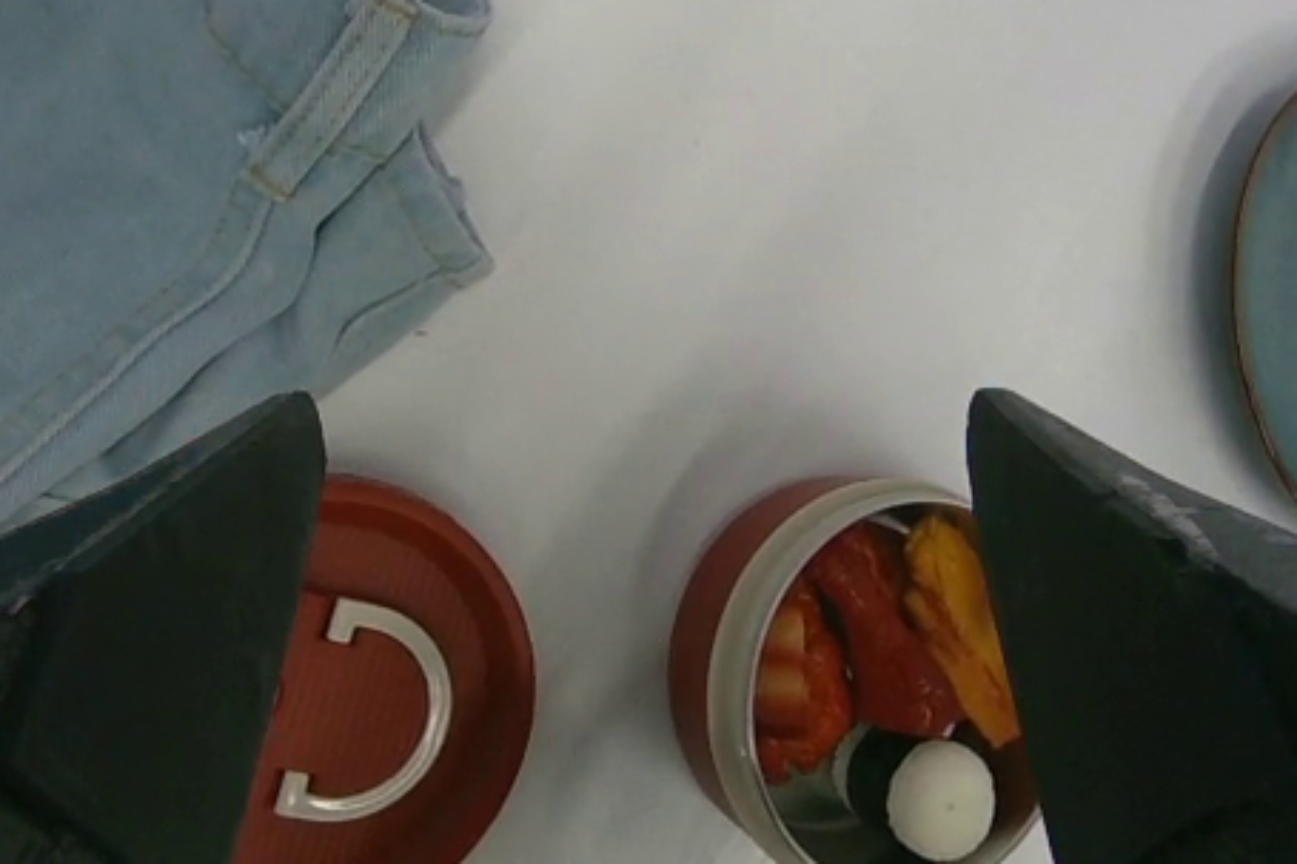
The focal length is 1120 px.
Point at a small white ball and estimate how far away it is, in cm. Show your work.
Position in the image: (939, 796)
Opposite edges: (942, 742), (942, 862)
Size in the image = 862 - 742 = 120 px
Physical size ≈ 3.1 cm
Depth = focal length * physical size / size in the image = 1120 * 3.1 / 120 = 28.9 cm
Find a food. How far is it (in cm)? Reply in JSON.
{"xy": [867, 608], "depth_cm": 31.8}
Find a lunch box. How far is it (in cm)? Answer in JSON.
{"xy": [711, 677], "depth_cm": 30.0}
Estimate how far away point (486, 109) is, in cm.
33.4
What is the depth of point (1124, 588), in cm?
9.9
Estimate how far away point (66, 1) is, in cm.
27.1
